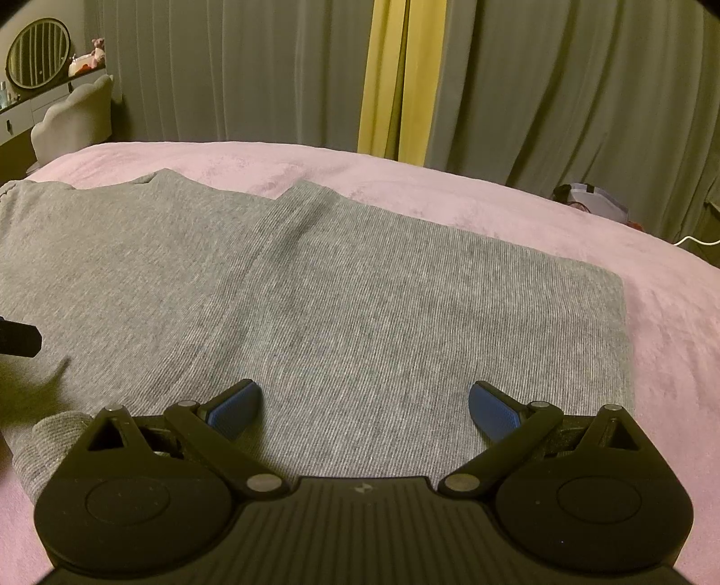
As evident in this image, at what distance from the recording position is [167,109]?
1.079 metres

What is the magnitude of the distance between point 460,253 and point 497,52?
1033 millimetres

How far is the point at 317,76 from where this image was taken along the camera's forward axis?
3.067ft

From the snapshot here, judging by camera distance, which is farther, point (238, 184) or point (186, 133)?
point (186, 133)

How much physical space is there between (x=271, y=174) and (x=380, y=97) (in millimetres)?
834

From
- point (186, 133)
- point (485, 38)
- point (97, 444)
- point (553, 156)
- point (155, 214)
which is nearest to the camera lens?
point (97, 444)

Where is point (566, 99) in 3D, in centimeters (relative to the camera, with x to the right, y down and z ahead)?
(66.8, -69.8, 79.7)

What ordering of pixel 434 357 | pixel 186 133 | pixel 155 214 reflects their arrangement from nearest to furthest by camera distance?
pixel 434 357, pixel 155 214, pixel 186 133

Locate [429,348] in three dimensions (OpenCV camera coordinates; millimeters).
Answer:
(33, 17, 160)

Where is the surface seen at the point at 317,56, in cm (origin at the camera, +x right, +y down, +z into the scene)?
(-14.9, -85.0, 88.5)

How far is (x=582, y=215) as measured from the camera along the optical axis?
1.046 feet

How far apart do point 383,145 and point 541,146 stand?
54.6 centimetres

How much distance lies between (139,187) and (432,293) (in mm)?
309

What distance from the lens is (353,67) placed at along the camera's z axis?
35.21 inches

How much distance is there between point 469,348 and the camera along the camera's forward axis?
0.521ft

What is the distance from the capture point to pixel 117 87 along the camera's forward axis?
1010mm

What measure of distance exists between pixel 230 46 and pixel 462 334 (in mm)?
1324

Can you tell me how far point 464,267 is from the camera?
0.609ft

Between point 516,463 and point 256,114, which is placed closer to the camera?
point 516,463

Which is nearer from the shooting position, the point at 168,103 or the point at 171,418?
the point at 171,418

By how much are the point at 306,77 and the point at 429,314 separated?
3.711ft

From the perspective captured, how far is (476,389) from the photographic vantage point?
130 millimetres

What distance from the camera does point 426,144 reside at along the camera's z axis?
1011mm
